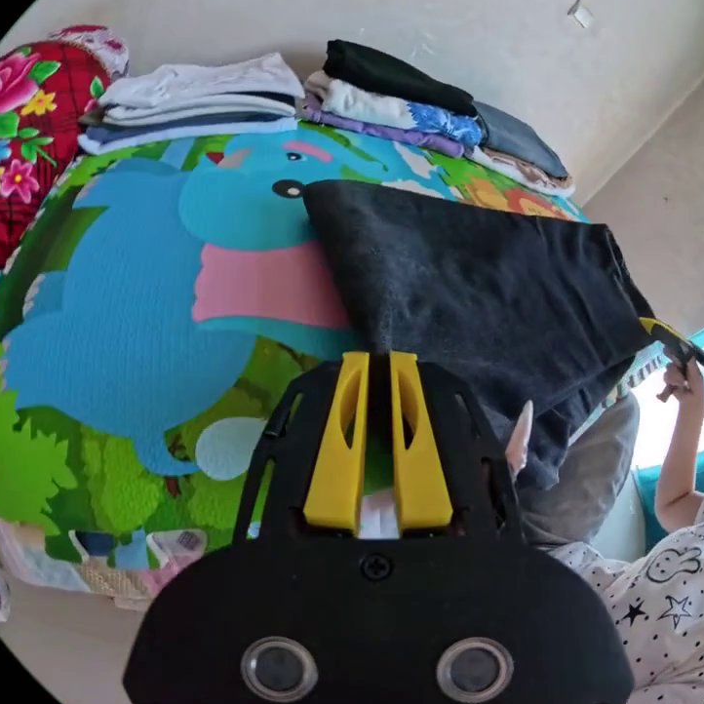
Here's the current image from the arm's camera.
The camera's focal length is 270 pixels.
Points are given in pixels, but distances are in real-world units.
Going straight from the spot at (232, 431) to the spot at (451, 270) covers 31.5cm.
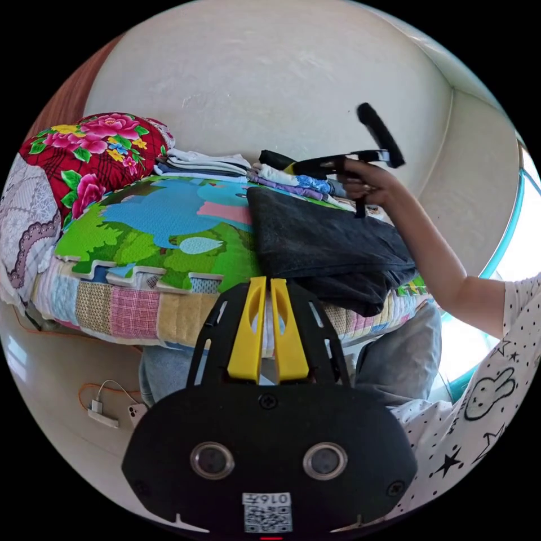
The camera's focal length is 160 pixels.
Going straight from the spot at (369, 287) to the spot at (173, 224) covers 43.4cm.
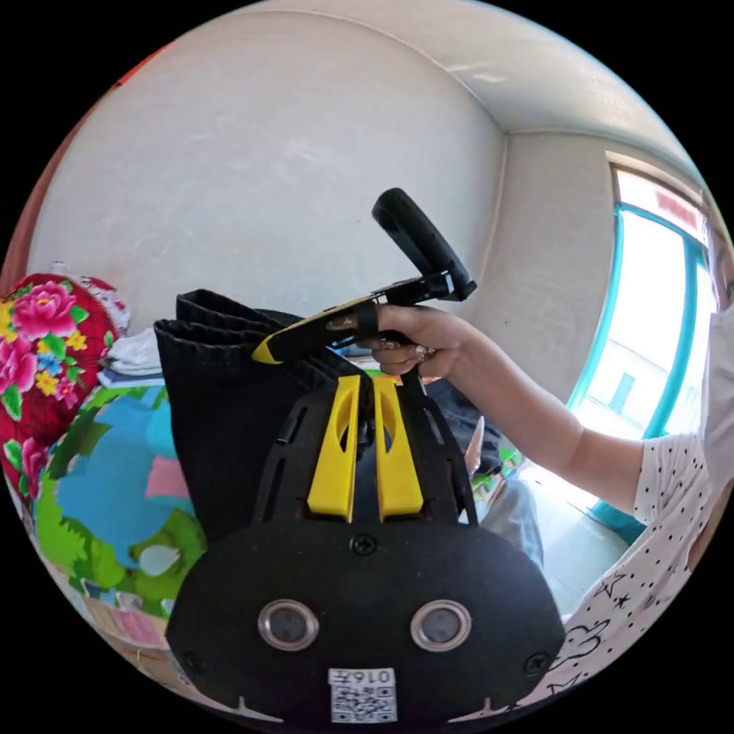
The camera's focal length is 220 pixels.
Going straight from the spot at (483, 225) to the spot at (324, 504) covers 243.5cm.
